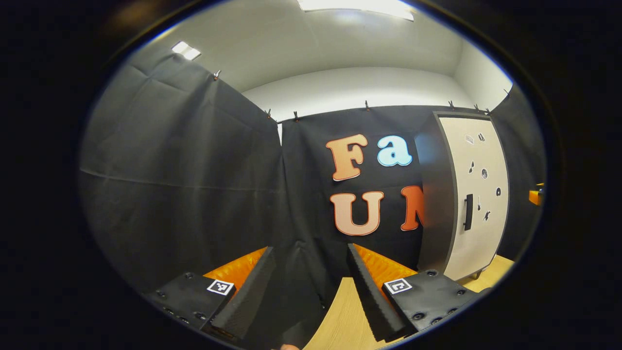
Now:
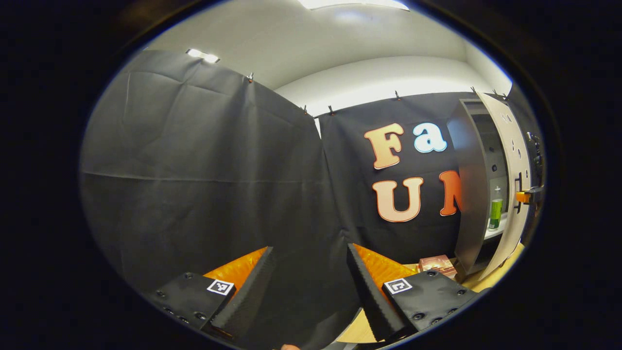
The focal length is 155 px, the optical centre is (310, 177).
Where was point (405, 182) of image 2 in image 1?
[364, 195]
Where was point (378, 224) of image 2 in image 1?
[336, 237]
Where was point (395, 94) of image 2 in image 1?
[365, 104]
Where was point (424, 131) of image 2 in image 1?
[390, 144]
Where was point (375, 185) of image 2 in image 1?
[333, 198]
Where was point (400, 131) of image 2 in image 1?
[364, 143]
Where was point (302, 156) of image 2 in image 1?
[257, 162]
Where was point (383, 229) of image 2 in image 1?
[341, 241]
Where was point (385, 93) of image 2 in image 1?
[354, 102]
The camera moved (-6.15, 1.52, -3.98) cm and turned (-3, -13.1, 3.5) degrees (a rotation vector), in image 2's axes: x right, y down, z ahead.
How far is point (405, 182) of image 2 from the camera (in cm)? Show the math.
Same point in image 1: (364, 195)
Lens distortion: too large to triangulate
Estimated depth ~ 87.9 cm
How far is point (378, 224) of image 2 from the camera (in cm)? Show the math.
Same point in image 1: (336, 237)
Lens distortion: too large to triangulate
Estimated depth ~ 98.7 cm
